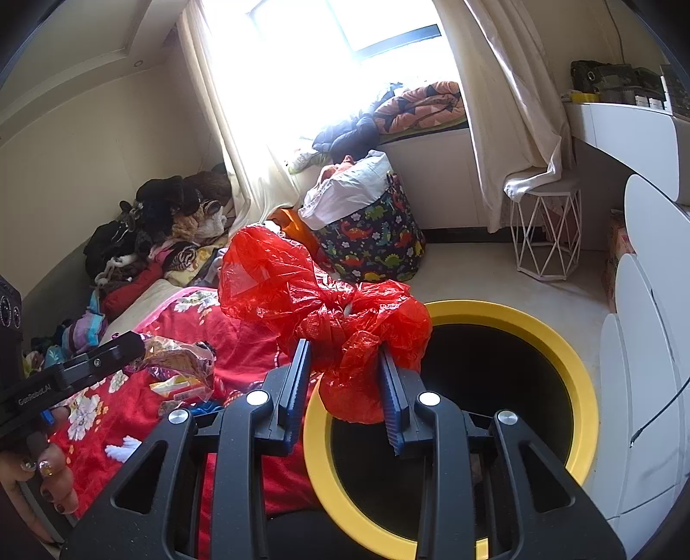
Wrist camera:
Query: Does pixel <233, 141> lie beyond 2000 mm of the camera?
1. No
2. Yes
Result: 1
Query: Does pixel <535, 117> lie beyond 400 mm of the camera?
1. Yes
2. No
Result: 1
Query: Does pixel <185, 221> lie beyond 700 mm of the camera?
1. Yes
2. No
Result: 1
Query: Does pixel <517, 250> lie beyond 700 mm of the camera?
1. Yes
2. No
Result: 1
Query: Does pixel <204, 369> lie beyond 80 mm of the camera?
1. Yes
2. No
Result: 1
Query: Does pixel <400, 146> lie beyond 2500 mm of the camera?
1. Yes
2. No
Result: 2
